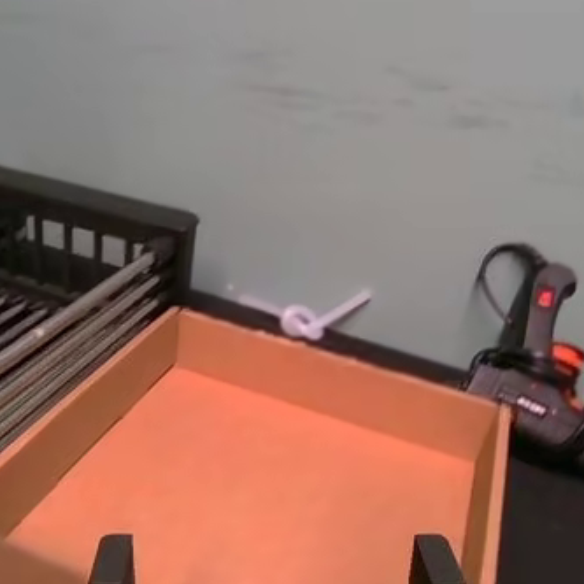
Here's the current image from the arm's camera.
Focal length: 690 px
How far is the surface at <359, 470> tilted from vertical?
89 degrees
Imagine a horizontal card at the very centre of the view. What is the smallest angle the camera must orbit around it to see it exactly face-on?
65 degrees
